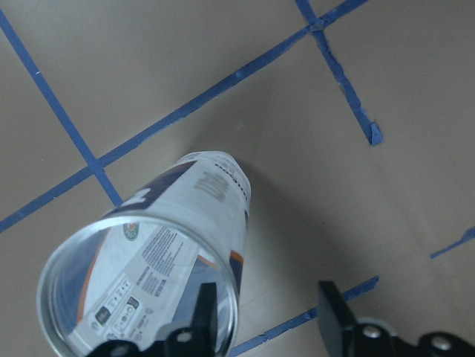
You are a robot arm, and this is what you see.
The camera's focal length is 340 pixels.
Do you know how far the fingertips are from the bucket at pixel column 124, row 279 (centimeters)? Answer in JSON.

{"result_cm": 8.3}

